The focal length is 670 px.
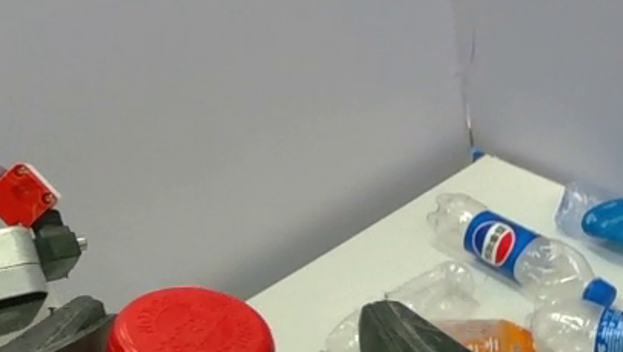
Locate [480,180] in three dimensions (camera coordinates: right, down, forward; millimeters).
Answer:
(232, 8, 952)

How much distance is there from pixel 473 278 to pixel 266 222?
27.8 cm

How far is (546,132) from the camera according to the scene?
88.9 cm

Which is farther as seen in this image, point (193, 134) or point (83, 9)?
point (193, 134)

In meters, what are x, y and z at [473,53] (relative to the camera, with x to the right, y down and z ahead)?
(0.215, -0.164, 0.940)

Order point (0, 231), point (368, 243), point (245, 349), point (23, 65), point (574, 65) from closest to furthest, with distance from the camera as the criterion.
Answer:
point (245, 349)
point (0, 231)
point (23, 65)
point (574, 65)
point (368, 243)

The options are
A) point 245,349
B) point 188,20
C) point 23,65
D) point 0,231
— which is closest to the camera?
point 245,349

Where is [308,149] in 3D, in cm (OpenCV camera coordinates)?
(-0.6, -3.3, 88.4)

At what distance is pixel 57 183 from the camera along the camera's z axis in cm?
71.4

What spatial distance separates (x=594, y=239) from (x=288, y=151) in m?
0.372

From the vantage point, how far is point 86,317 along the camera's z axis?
127mm

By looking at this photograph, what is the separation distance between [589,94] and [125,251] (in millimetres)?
571

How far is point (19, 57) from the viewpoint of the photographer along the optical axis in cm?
65.3

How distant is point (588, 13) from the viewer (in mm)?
753

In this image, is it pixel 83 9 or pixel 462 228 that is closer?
pixel 83 9

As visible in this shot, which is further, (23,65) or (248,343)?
(23,65)

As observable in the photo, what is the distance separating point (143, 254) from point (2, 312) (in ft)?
2.069

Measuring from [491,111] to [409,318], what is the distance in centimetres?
87.7

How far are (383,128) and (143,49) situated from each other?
363 mm

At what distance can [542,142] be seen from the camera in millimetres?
904

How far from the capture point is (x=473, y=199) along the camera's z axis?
83.2 centimetres

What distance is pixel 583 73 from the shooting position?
793 millimetres

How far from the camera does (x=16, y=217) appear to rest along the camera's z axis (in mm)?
203
